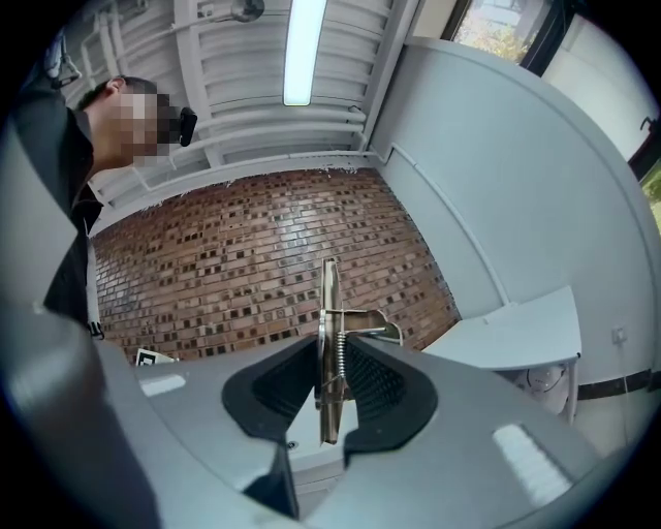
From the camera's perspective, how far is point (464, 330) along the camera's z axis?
797 millimetres

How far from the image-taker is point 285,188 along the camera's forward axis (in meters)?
1.240

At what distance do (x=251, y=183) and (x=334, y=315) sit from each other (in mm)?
1497

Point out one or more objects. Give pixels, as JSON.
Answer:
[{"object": "spring", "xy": [341, 356]}]

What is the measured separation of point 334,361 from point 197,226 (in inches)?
54.05

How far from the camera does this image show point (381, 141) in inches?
54.91

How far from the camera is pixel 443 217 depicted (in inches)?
40.34

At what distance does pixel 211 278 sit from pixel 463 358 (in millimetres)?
1447

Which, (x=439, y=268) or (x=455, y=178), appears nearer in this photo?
(x=455, y=178)

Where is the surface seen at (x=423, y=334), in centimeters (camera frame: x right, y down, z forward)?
(60.1, 50.5, 91.1)

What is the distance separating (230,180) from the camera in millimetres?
1193

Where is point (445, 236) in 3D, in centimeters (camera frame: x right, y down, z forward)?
(85.0, -17.9, 104.5)

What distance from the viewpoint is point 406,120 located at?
40.32 inches

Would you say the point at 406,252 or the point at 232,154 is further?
the point at 232,154

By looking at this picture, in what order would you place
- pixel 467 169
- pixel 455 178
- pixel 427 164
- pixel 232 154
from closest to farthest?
pixel 467 169 → pixel 455 178 → pixel 427 164 → pixel 232 154

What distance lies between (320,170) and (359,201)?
527mm

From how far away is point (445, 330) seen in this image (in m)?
0.946

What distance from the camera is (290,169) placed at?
4.463 ft
